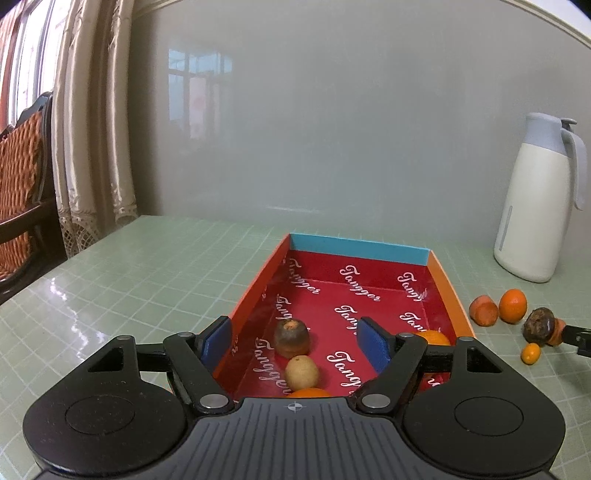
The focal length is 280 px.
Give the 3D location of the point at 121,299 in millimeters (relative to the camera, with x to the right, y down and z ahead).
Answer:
(-200, 51, 271)

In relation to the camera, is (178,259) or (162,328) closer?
(162,328)

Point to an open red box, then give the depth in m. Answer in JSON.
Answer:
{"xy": [369, 292], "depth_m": 0.305}

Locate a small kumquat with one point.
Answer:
(531, 353)

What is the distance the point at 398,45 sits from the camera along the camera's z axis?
0.348 m

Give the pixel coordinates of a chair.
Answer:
(19, 192)

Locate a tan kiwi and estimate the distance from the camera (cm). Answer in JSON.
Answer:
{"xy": [302, 373], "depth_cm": 17.3}

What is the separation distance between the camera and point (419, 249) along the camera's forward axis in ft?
0.929

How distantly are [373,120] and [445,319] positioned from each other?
35.3cm

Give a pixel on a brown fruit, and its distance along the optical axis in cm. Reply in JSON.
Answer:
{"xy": [292, 337], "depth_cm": 20.8}

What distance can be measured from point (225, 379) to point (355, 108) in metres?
0.445

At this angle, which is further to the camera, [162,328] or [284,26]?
[284,26]

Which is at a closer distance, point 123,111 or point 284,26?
point 284,26

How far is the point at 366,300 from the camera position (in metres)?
0.292

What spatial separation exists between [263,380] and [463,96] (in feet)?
1.680

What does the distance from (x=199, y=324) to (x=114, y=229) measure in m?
0.480

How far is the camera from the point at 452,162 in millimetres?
408

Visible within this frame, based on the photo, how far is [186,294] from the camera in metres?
0.292

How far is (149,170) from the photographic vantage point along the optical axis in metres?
0.568

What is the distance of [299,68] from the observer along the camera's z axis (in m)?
0.410

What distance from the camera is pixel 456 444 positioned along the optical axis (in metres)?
0.040

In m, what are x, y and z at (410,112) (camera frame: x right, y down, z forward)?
(0.197, -0.244, 0.396)
